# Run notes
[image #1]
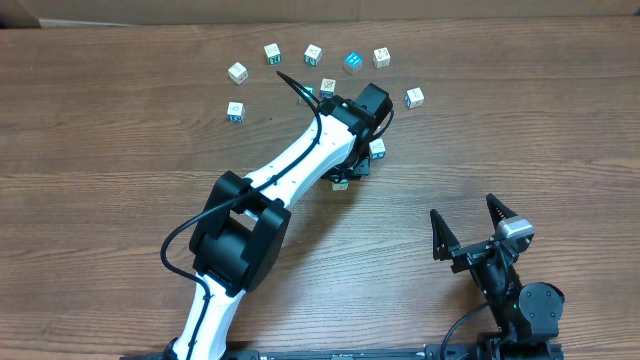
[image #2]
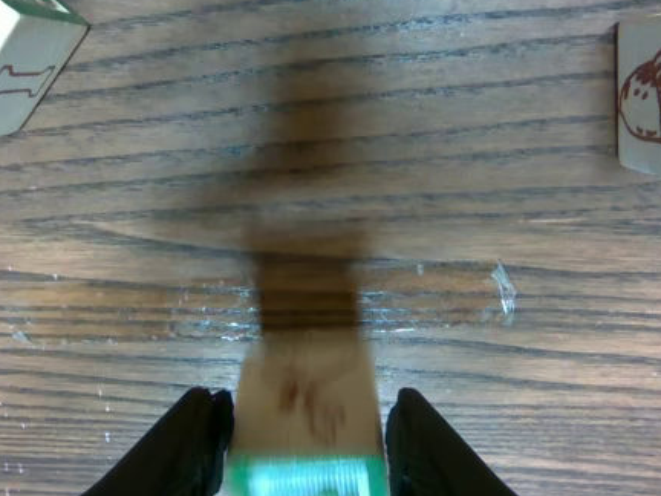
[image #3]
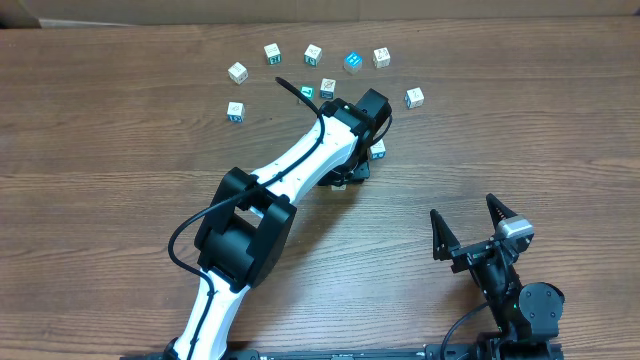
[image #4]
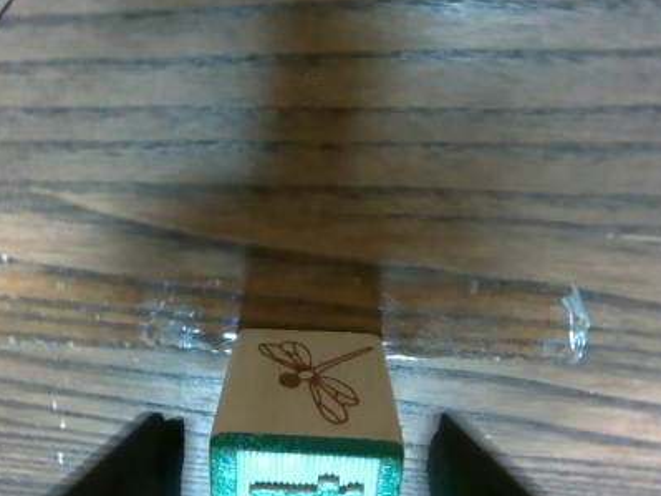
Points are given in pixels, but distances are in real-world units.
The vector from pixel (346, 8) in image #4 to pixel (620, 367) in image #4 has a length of 0.089 metres.
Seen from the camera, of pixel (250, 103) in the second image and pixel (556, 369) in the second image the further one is pixel (556, 369) in the second image.
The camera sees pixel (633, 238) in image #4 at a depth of 0.104 metres.
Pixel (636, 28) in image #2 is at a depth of 0.102 metres.
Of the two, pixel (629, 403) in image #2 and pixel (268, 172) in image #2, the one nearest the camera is pixel (268, 172) in image #2.
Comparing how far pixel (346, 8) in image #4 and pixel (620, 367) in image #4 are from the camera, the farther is pixel (620, 367) in image #4.
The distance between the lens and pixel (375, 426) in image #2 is 0.106 metres.
